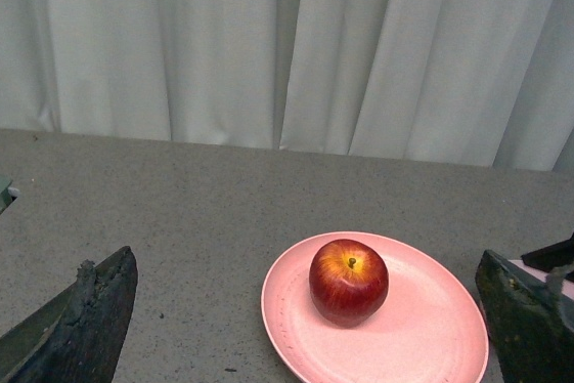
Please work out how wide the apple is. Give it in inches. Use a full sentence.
The apple is approximately 3.1 inches in width.
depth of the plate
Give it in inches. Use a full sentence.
The estimated depth of the plate from the camera is 16.0 inches.
